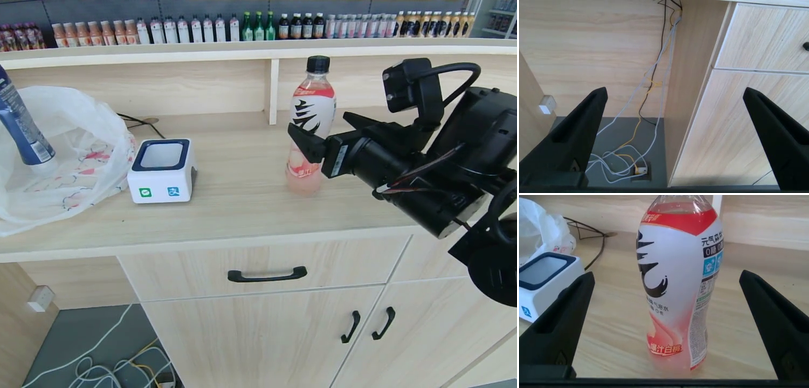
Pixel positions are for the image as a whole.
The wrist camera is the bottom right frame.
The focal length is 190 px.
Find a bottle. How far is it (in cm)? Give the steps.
Location: (679, 279)
Opposite edges: (641, 275), (717, 275)
Apparent size = 717 - 641 = 76 px
True size ~ 5.5 cm
Depth = focal length * true size / apparent size = 190 * 5.5 / 76 = 13.8 cm
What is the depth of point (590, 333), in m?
0.271
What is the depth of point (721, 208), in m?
0.414
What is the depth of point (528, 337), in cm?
7.2
